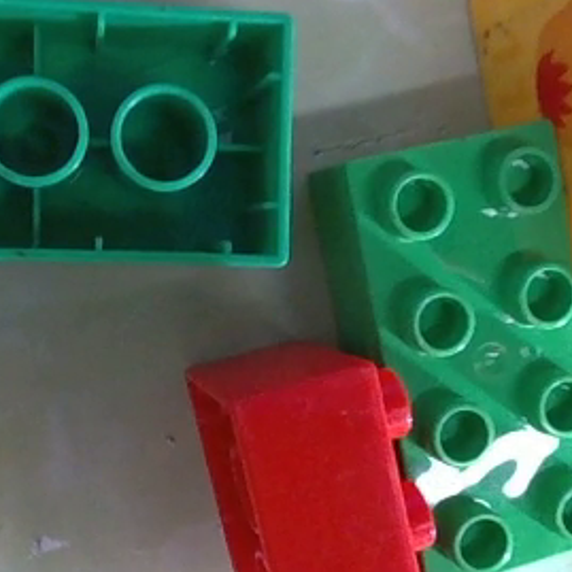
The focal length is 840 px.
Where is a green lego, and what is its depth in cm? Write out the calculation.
Location: (447, 254)
Endpoints: (429, 147), (514, 566)
Size in pixels = sqrt((514 - 429)**2 + (566 - 147)**2) = 428 px
True size ~ 6.2 cm
Distance from the camera = focal length * true size / size in pixels = 840 * 6.2 / 428 = 12.2 cm
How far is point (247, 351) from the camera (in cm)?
13.1
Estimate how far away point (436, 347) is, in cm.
11.5
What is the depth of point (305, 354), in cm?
11.8
